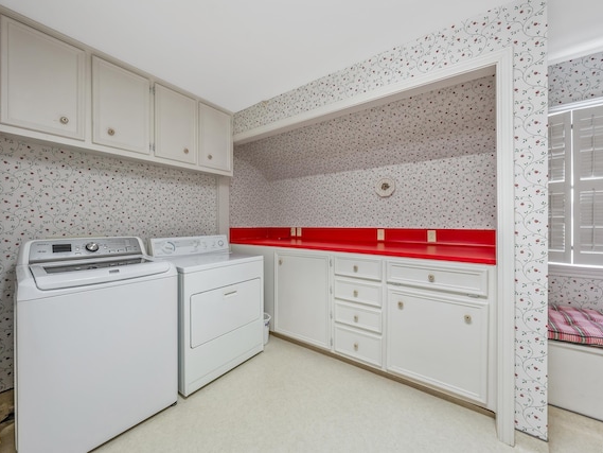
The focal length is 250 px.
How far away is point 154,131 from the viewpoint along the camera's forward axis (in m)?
2.12

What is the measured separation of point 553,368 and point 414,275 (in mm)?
1018

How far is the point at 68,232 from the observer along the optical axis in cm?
193

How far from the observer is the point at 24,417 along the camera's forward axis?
1.18m

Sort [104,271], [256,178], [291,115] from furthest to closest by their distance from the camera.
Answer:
[256,178] > [291,115] > [104,271]

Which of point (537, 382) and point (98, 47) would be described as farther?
point (98, 47)

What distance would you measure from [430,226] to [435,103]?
1089mm

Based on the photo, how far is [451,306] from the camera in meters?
1.61

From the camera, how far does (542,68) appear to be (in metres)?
1.29

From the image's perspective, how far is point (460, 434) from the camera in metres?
1.43

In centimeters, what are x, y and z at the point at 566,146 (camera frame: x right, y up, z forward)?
(211, 63, 197)

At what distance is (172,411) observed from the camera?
1660mm

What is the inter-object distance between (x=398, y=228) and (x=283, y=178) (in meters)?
1.70

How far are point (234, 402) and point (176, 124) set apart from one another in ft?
7.39

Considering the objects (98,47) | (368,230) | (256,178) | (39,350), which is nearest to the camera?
(39,350)

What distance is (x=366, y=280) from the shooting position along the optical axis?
2009mm

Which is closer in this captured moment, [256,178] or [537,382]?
[537,382]

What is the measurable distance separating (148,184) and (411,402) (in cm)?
275

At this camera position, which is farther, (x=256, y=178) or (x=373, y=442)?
(x=256, y=178)

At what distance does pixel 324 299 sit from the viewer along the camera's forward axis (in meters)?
2.25

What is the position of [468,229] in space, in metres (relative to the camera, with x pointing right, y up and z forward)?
(1.50, -0.03, 2.23)

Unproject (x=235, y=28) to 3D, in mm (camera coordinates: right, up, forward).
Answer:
(-400, 1219, 1574)

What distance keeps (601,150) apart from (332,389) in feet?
8.77
